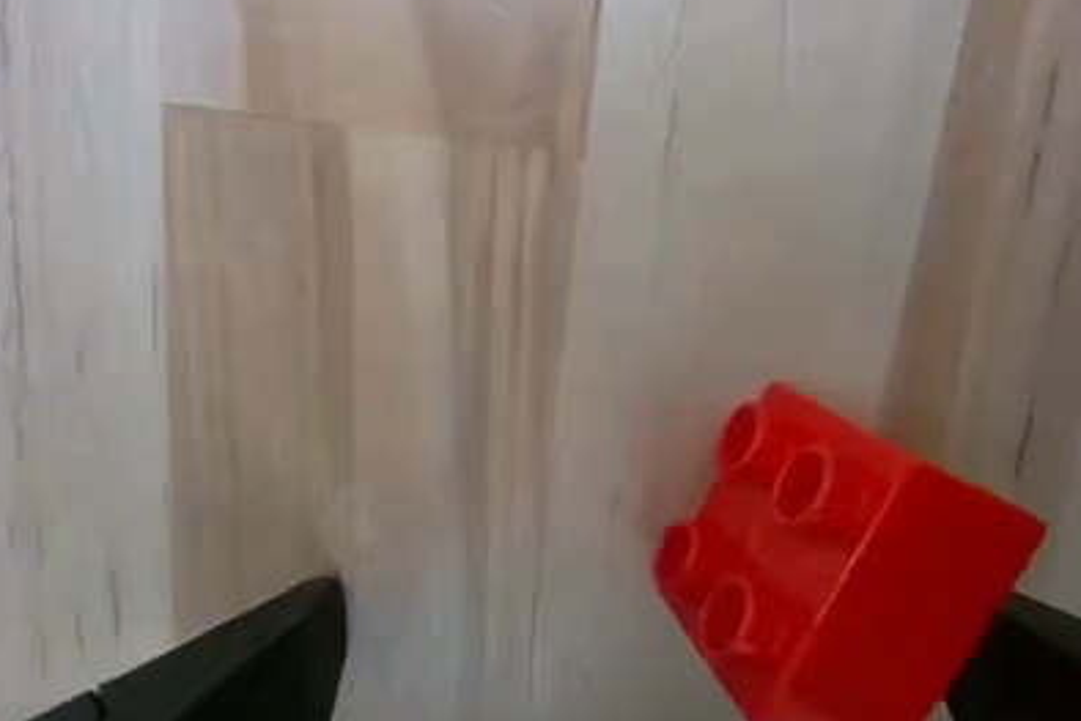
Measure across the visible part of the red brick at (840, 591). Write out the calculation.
True size ≈ 3.2 cm
Opposite edges: (697, 511), (963, 660)
Apparent size = √((963 − 697)² + (660 − 511)²) = 305 px
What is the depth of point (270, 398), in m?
0.09
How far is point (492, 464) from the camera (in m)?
0.10
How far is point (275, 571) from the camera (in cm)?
9.8
